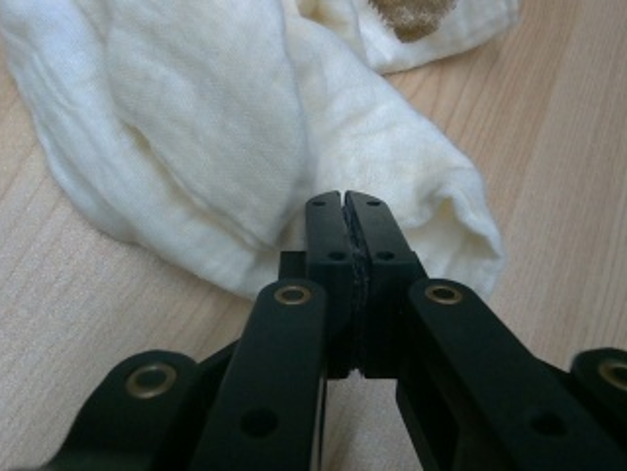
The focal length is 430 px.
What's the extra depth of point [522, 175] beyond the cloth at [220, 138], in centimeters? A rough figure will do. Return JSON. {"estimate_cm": 5}
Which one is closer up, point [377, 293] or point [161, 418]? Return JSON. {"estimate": "point [161, 418]"}
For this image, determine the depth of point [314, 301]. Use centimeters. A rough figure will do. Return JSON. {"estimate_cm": 7}
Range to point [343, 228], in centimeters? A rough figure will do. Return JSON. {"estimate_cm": 8}
